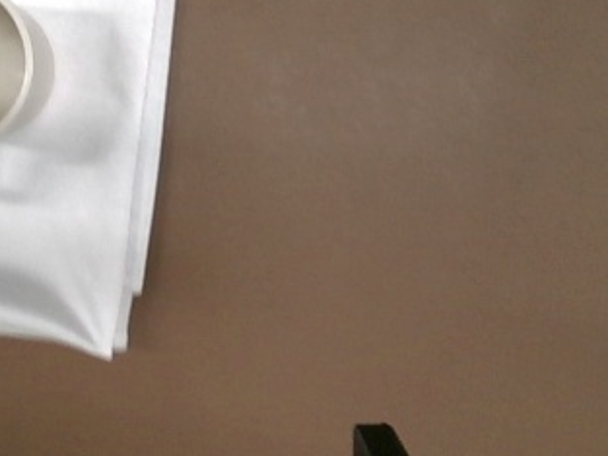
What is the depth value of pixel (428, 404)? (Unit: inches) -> 20.3 in from the camera.
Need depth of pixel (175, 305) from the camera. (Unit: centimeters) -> 48.3 cm.
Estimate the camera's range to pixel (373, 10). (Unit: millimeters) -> 472 mm, roughly.
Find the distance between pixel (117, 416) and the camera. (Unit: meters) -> 0.488 m.
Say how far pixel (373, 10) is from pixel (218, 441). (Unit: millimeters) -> ~294 mm
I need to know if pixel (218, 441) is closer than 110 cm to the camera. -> Yes.
